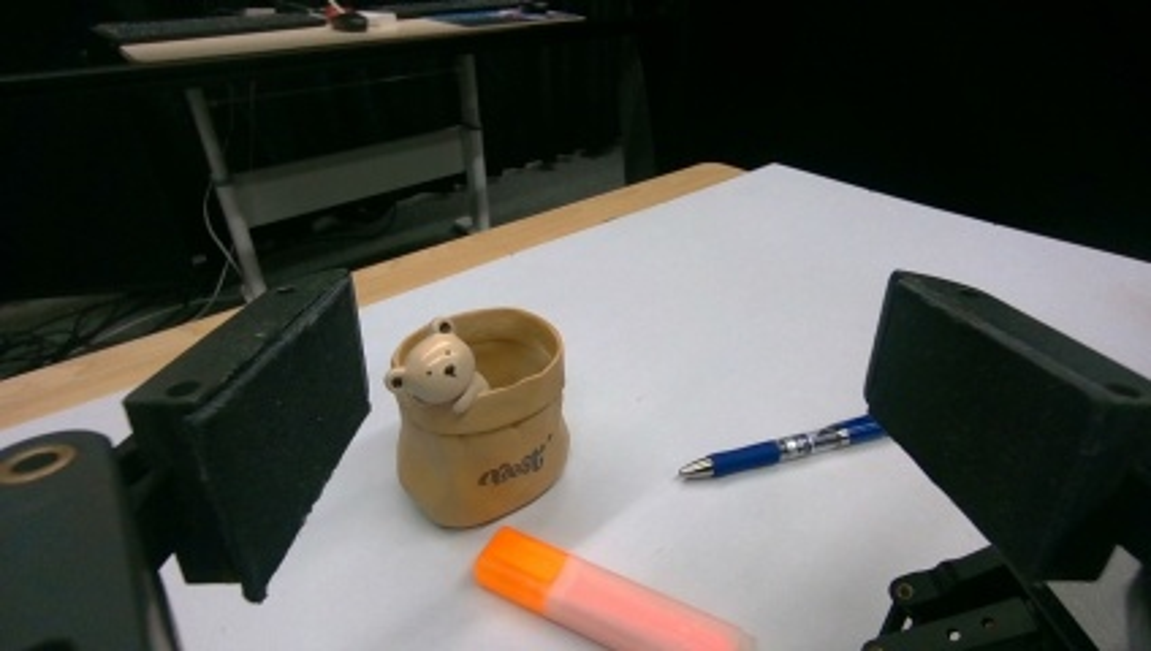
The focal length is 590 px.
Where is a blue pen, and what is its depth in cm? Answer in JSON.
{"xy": [780, 448], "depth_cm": 31.1}
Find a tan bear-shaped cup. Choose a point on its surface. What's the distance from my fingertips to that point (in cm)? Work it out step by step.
Where the fingertips would meet: pixel (627, 336), depth ≈ 11.2 cm
Tan bear-shaped cup: pixel (484, 413), depth ≈ 24.7 cm
Forward = object depth − fingertip depth = 24.7 − 11.2 = 13.5 cm
Right of the fingertips ≈ -4.8 cm
Down from the fingertips ≈ 3.5 cm
Straight-line distance = √(forward² + right² + down²) = √(13.5² + (-4.8)² + 3.5²) = 14.7 cm
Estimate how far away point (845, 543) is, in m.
0.27
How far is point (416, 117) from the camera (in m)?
2.10
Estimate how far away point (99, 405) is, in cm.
36.3
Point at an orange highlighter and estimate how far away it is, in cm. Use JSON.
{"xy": [612, 603], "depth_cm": 23.4}
